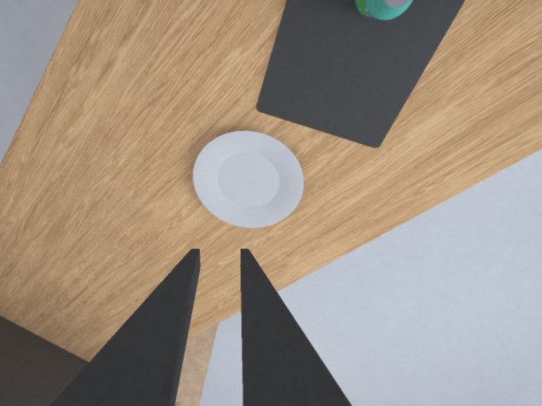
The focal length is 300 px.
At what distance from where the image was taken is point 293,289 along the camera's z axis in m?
1.839

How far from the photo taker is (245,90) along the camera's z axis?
520 mm

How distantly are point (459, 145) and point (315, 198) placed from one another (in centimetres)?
26.9

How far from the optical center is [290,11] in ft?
1.476

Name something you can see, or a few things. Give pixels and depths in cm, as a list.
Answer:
- plate (248, 179): 61.6 cm

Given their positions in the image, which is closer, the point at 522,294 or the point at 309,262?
the point at 309,262

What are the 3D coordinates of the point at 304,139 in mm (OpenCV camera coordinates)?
(61, -118, 565)

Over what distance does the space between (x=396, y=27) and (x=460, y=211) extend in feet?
4.081

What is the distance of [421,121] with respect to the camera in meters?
0.535

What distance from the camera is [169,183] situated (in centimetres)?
63.8

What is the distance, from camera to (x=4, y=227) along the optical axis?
2.466 feet

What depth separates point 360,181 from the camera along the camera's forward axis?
60.7cm

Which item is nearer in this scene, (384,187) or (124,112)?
(124,112)

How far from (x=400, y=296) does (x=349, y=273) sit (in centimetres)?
34.9

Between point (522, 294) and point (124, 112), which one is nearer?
point (124, 112)

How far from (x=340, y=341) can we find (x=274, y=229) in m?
1.735

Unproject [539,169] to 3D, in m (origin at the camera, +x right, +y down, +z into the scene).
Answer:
(1.092, -0.136, 1.313)

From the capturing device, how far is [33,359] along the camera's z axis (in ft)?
3.323
